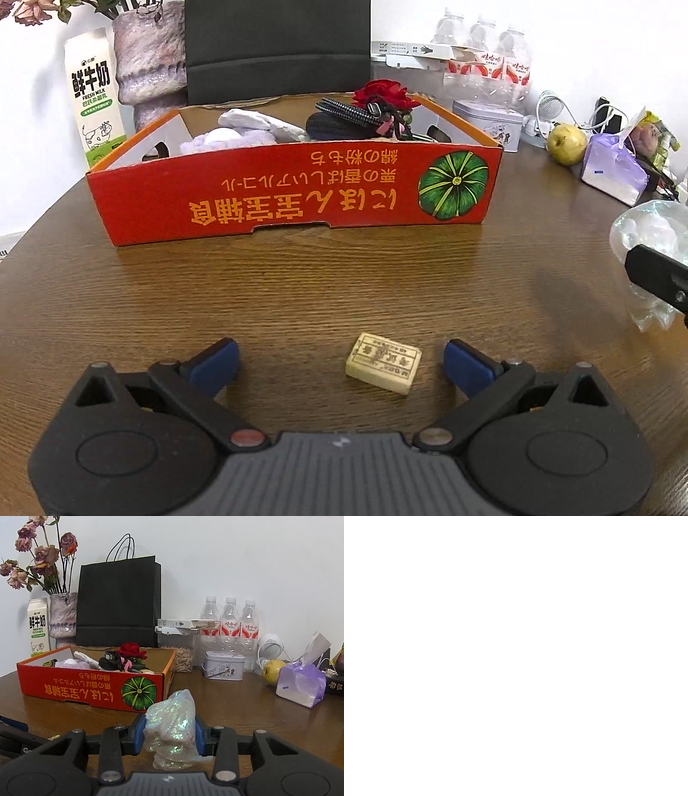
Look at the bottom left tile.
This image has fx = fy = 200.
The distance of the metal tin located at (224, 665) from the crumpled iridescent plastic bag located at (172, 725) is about 400 millimetres.
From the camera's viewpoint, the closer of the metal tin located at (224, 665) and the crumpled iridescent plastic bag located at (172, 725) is the crumpled iridescent plastic bag.
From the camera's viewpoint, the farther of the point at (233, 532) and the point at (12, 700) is the point at (233, 532).
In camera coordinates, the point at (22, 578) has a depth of 452 millimetres.
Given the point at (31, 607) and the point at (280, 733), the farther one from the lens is the point at (31, 607).
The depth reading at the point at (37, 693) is 331 millimetres.
